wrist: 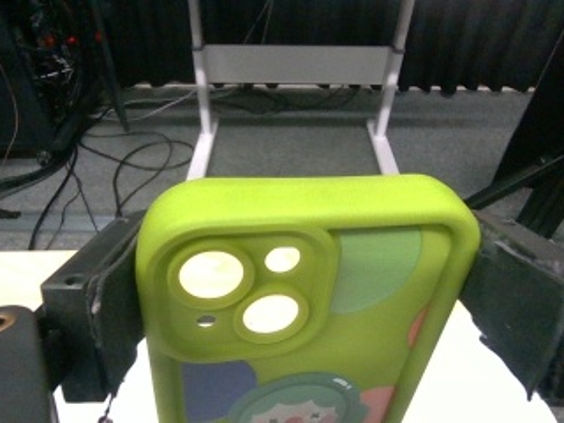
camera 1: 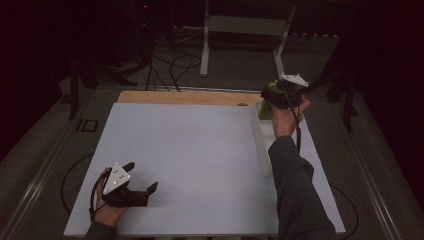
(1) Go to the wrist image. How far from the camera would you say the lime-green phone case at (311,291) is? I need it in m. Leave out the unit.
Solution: 0.08
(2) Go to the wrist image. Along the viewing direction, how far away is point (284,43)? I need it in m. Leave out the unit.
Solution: 1.75
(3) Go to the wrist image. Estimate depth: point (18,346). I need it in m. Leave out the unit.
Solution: 0.06
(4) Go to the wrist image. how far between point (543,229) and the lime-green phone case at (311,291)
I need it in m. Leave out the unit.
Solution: 1.44
